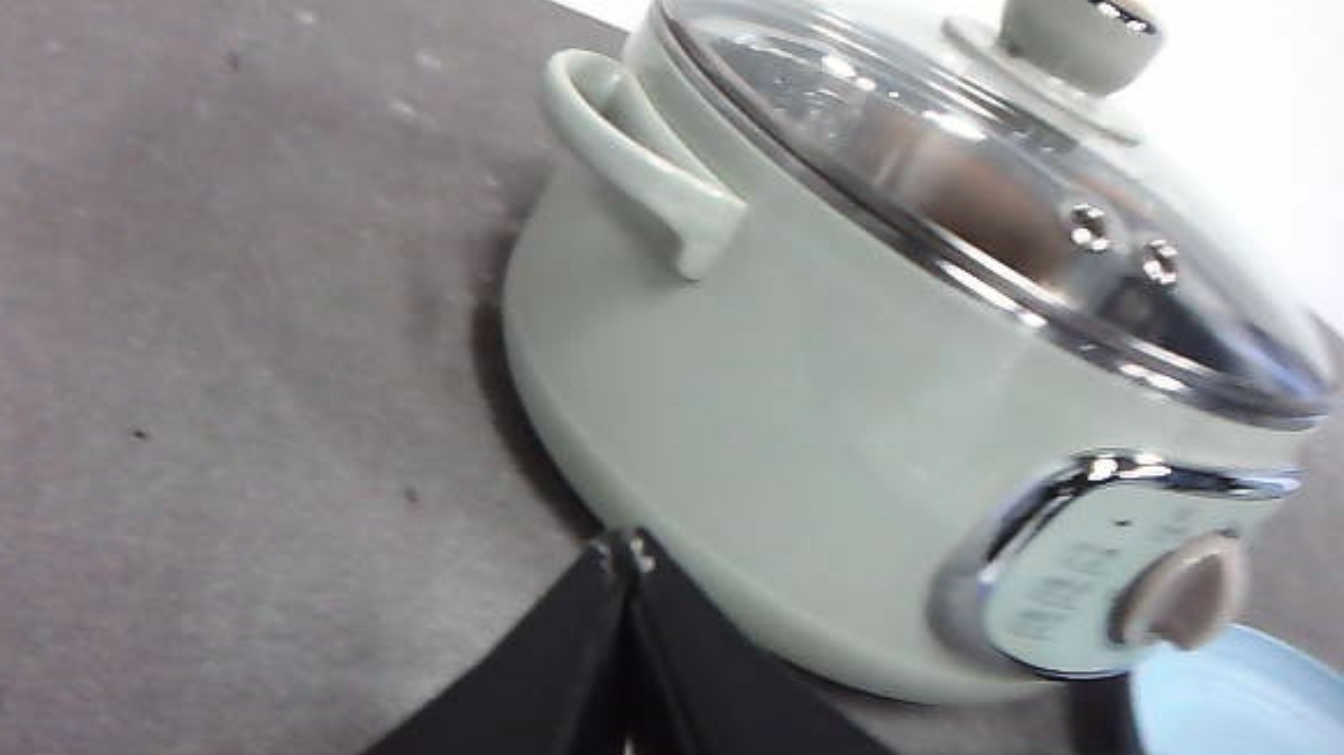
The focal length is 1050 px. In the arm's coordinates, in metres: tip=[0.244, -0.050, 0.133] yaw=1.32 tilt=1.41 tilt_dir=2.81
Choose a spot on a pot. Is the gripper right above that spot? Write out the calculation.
Pot: pixel (876, 317)
Spot straight below the gripper: below the picture
Error right in the picture ≈ 0.064 m
Error up in the picture ≈ 0.111 m
Picture right, in the arm's axes = (cos(yaw), sin(yaw)) = (cos(1.32), sin(1.32)) = (0.248, 0.969)
Picture up, in the arm's axes = (-sin(yaw), cos(yaw)) = (-0.969, 0.248)
Move = error right × picture right + error up × picture up = 0.064 × (0.248, 0.969) + 0.111 × (-0.969, 0.248) = (-0.092, 0.090) m
Goal = tip + move = (0.244, -0.050) + (-0.092, 0.090) = (0.152, 0.040) m
Length of the move = √((-0.092)² + 0.090²) = 0.129 m
Lined up (within 0.02 m)? 0.129 ≥ 0.02, so no
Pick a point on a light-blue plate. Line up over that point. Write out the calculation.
Light-blue plate: pixel (1245, 709)
Spot straight below the gripper: below the picture
Error right in the picture ≈ 0.308 m
Error up in the picture ≈ 0.170 m
Picture right, in the arm's axes = (cos(yaw), sin(yaw)) = (cos(1.32), sin(1.32)) = (0.248, 0.969)
Picture up, in the arm's axes = (-sin(yaw), cos(yaw)) = (-0.969, 0.248)
Move = error right × picture right + error up × picture up = 0.308 × (0.248, 0.969) + 0.170 × (-0.969, 0.248) = (-0.088, 0.341) m
Goal = tip + move = (0.244, -0.050) + (-0.088, 0.341) = (0.156, 0.291) m
Length of the move = √((-0.088)² + 0.341²) = 0.352 m
Lined up to begin with (within 0.02 m)? 0.352 ≥ 0.02, so no
